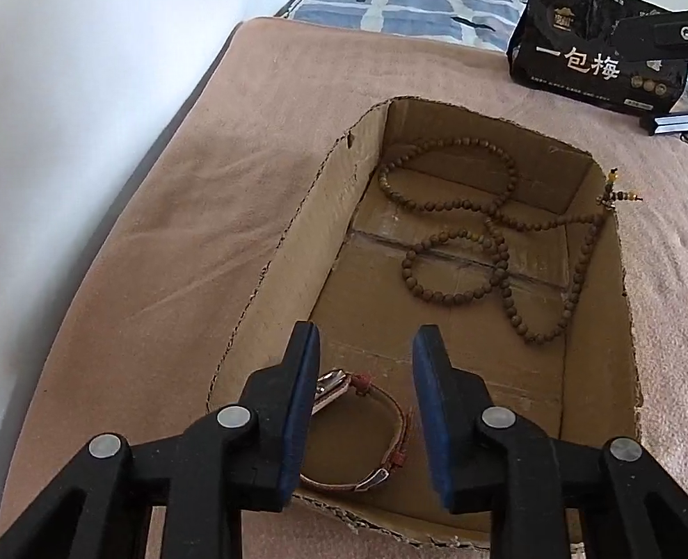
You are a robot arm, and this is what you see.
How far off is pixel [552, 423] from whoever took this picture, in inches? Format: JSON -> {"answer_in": 8.2}
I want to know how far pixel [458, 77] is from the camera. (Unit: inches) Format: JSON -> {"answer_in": 17.3}
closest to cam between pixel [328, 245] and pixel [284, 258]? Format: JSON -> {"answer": "pixel [284, 258]"}
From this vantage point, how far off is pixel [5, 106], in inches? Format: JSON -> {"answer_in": 6.6}
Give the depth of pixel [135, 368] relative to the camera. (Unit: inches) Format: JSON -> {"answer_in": 8.6}
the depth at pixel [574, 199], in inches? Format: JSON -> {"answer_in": 11.2}
